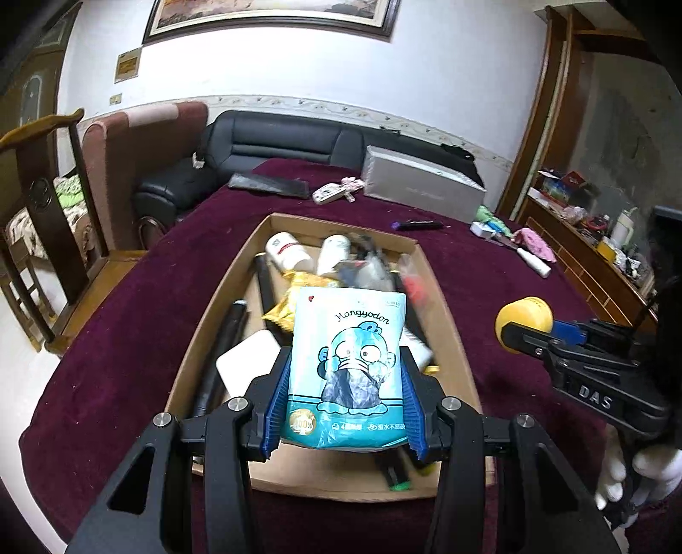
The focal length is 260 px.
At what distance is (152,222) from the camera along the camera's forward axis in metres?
1.012

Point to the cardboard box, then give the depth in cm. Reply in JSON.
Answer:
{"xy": [448, 324], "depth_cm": 23.0}

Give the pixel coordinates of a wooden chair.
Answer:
(39, 205)

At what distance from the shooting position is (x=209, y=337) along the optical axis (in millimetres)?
176

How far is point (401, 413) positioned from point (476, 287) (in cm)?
33.2

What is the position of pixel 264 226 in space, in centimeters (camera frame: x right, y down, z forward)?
(-9.4, -7.5, 30.0)

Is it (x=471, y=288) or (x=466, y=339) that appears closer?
(x=466, y=339)

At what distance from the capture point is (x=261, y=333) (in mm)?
168

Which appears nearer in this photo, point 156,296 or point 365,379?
point 365,379

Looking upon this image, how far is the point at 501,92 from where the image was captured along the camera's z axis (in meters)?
1.234

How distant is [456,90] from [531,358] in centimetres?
185.3

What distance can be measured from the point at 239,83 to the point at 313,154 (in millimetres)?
801

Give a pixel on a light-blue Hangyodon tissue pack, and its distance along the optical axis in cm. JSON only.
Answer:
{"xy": [348, 362], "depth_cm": 10.1}

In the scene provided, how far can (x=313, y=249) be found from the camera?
330 millimetres

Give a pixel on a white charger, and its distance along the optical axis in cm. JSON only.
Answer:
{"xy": [245, 369], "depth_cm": 15.2}

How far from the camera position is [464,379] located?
183 millimetres

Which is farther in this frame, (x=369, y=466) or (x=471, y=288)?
(x=471, y=288)

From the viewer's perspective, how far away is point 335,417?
90mm

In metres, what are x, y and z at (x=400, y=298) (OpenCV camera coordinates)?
(0.026, 0.005, 0.114)

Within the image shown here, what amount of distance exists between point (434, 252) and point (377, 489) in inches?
14.67

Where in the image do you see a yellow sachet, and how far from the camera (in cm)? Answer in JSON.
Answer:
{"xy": [284, 313], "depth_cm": 19.6}

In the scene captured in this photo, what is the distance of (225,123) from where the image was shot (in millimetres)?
1240
